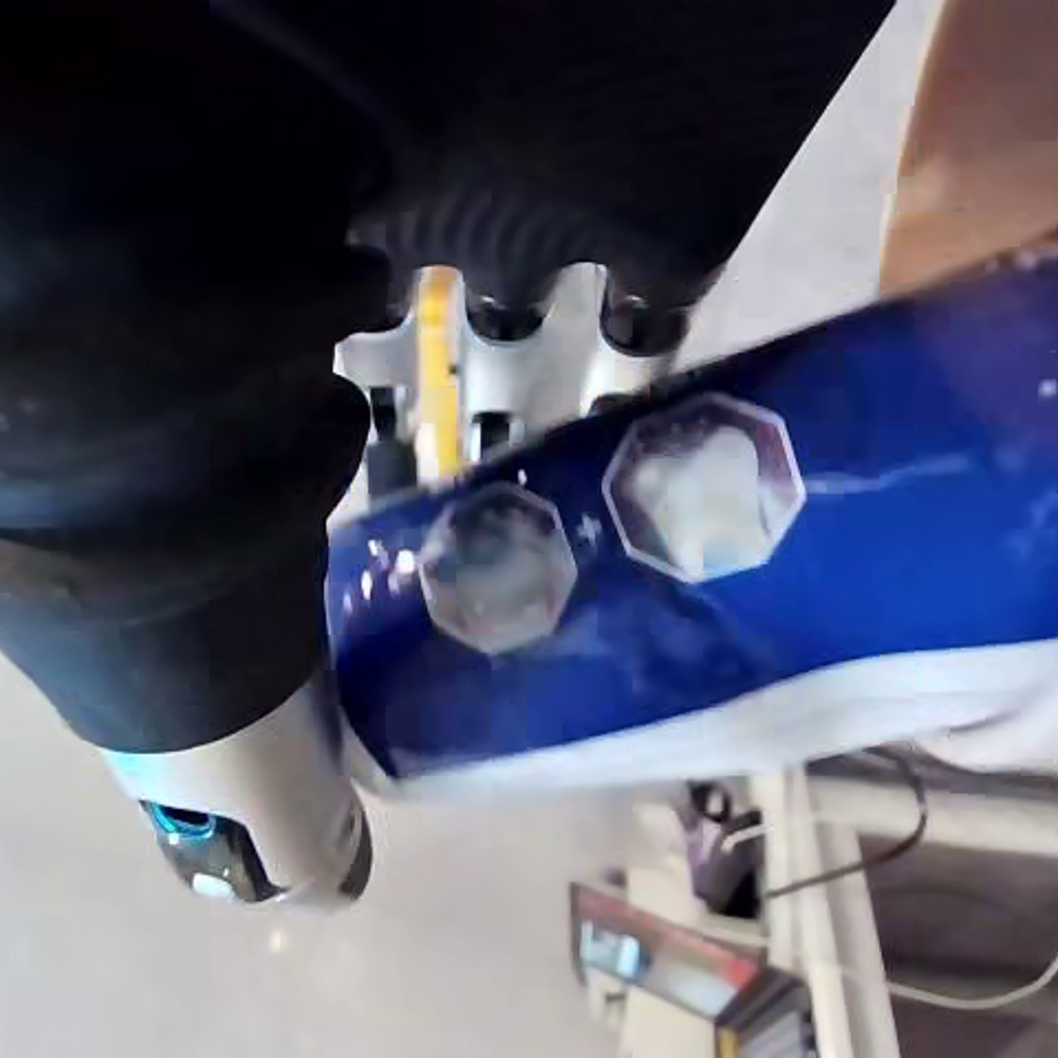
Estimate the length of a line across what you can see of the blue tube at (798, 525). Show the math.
Real size ≈ 4.5 cm
Endpoints: (734, 355), (851, 662)
Apparent size = √((851 − 734)² + (662 − 355)²) = 329 px
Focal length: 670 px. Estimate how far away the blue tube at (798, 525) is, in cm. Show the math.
Distance from the camera = focal length × real size ÷ apparent size = 670 × 4.5 ÷ 329 = 9.2 cm
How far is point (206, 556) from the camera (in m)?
0.060
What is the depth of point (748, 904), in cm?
74.3
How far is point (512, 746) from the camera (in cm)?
10.1
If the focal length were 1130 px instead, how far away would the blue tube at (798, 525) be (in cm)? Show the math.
Distance from the camera = focal length × real size ÷ apparent size = 1130 × 4.5 ÷ 329 = 15.5 cm
